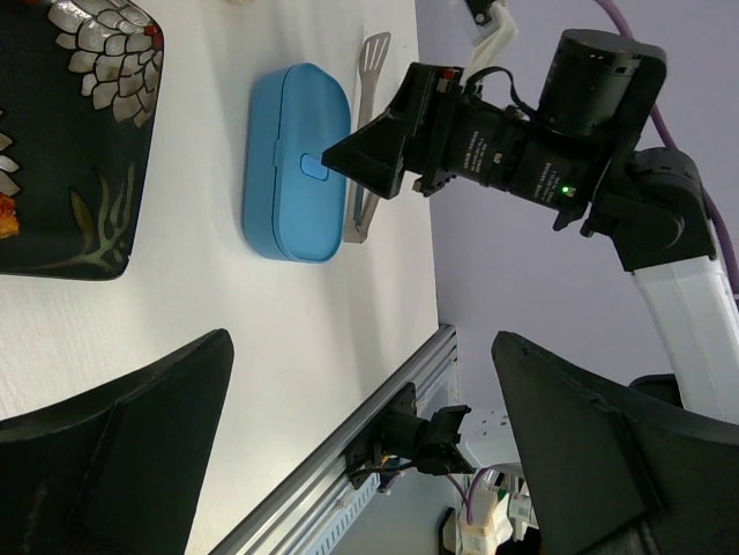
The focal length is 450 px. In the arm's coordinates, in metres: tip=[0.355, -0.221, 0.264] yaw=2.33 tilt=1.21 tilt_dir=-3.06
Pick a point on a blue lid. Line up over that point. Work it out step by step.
Blue lid: pixel (316, 116)
Where the gripper would land: (22, 297)
Offset right in the picture ~ 0.230 m
Offset up in the picture ~ 0.167 m
Picture right, in the arm's axes = (cos(yaw), sin(yaw)) = (cos(2.33), sin(2.33)) = (-0.688, 0.725)
Picture up, in the arm's axes = (-sin(yaw), cos(yaw)) = (-0.725, -0.688)
Move = offset right * picture right + offset up * picture up = 0.230 * (-0.688, 0.725) + 0.167 * (-0.725, -0.688) = (-0.279, 0.052) m
Goal = tip + move = (0.355, -0.221) + (-0.279, 0.052) = (0.076, -0.169) m
Length of the move = sqrt((-0.279)**2 + 0.052**2) = 0.284 m
Already lined up (within 0.02 m)? 0.284 >= 0.02, so no
